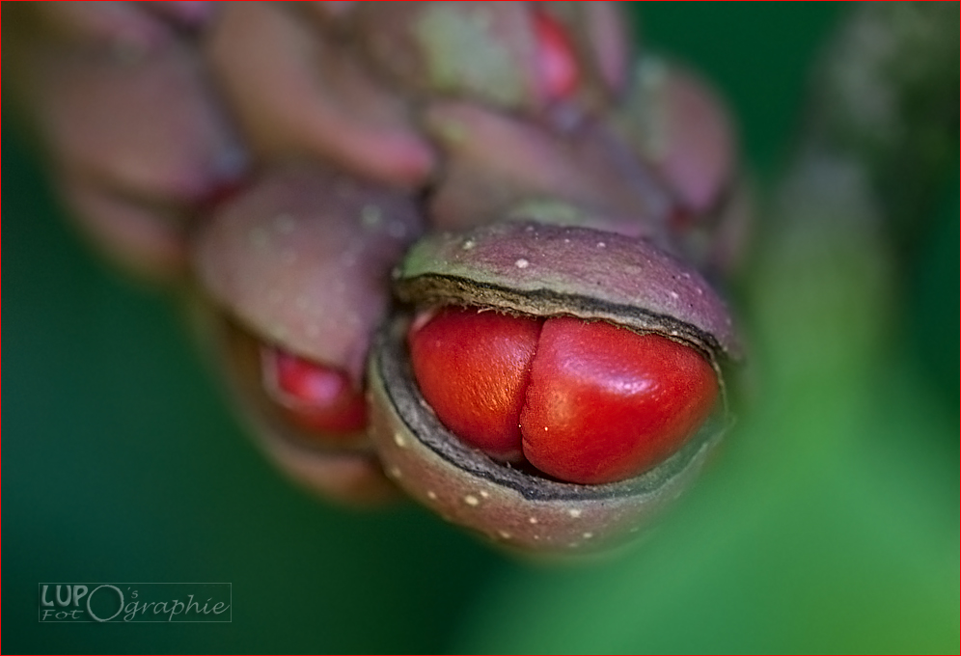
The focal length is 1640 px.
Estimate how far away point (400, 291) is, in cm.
7.0
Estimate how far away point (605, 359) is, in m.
0.063
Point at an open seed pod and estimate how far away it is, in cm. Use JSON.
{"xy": [542, 293], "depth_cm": 6.3}
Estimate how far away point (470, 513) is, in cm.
6.6
